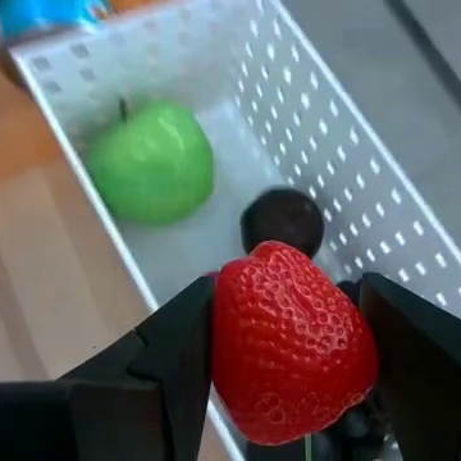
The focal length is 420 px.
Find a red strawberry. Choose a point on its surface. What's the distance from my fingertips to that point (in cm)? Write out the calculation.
Where the fingertips would meet: pixel (298, 298), depth ~ 10.9 cm
Red strawberry: pixel (291, 345), depth ~ 8.7 cm
Ahead = object depth - fingertip depth = 8.7 - 10.9 = -2.2 cm
Right of the fingertips ~ -0.4 cm
Down from the fingertips ~ 0.6 cm
Straight-line distance = sqrt(ahead**2 + right**2 + down**2) = sqrt((-2.2)**2 + (-0.4)**2 + 0.6**2) = 2.3 cm
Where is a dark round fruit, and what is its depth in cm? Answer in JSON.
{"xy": [283, 220], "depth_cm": 26.6}
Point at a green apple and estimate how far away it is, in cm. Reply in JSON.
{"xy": [149, 163], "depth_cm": 23.8}
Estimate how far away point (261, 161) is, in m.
0.333
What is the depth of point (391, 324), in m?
0.086
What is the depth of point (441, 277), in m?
0.220
